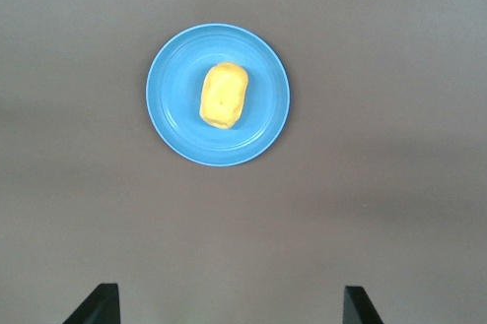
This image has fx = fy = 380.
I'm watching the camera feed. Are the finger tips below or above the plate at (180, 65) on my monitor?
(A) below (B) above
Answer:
(A) below
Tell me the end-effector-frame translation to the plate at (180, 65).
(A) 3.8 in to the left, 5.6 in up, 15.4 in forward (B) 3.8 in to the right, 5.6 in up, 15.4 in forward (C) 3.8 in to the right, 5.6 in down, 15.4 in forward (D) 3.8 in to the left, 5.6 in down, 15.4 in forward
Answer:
(A) 3.8 in to the left, 5.6 in up, 15.4 in forward
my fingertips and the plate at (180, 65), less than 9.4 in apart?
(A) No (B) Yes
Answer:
(A) No
